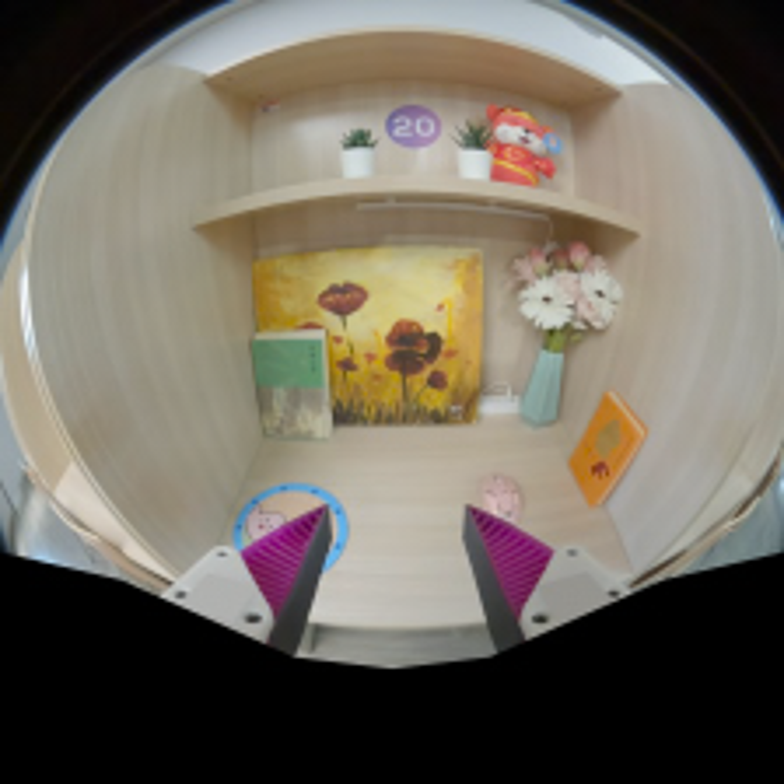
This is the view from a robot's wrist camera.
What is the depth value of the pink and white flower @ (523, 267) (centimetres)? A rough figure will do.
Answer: 54
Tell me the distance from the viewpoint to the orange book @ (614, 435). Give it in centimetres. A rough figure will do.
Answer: 43
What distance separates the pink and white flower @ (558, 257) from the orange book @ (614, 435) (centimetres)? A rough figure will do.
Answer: 37
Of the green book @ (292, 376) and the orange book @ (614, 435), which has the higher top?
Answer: green book
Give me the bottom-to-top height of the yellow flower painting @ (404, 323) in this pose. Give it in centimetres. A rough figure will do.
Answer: 38
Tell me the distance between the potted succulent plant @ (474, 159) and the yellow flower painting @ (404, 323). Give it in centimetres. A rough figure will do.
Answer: 36
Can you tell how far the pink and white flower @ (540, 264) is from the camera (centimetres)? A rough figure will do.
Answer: 50
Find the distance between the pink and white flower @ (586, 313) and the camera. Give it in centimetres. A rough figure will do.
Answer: 47
